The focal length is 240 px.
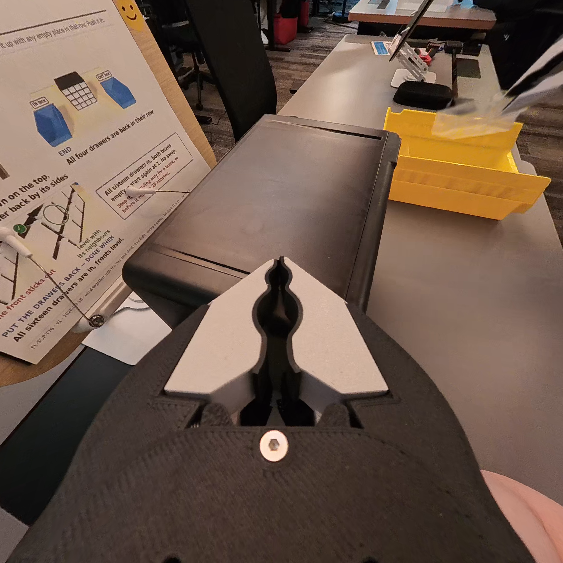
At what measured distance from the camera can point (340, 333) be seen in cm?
8.2

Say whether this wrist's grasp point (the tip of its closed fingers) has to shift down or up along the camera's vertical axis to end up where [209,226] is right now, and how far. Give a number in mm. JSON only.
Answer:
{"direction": "up", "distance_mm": 27}

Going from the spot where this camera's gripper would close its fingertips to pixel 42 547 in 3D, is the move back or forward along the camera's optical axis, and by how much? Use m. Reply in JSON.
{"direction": "back", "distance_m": 0.112}

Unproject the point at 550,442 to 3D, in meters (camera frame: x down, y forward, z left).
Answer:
(0.189, 0.279, -0.317)

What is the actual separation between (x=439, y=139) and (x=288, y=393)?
2.191 feet

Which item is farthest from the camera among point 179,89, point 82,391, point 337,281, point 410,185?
point 410,185

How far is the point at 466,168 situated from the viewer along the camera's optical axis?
42.3 centimetres

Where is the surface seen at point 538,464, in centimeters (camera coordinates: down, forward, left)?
(20.7, 26.7, -29.1)

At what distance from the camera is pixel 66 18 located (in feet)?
0.632

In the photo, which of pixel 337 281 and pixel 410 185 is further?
pixel 410 185

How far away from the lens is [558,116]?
2.236 m

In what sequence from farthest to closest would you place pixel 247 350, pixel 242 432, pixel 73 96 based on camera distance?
pixel 73 96 > pixel 247 350 > pixel 242 432

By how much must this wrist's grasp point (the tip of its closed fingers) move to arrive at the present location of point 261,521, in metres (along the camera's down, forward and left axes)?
(0.056, -0.112, 0.003)

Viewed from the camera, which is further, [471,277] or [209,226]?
[471,277]

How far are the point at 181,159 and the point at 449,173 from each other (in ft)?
1.516

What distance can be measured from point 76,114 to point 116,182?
5.6 cm

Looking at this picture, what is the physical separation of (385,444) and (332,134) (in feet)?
0.925

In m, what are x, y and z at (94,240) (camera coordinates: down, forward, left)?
(-0.039, 0.222, 0.176)

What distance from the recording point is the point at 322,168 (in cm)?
21.9

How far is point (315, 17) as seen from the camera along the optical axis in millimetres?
4528

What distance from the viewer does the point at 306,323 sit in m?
0.086

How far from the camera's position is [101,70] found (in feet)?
0.708

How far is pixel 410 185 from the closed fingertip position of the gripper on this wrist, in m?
0.460

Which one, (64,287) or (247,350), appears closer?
(247,350)

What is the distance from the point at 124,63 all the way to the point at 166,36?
2.737 metres

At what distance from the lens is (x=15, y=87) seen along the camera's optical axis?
17.2 cm

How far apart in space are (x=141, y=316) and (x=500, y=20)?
7.686 ft
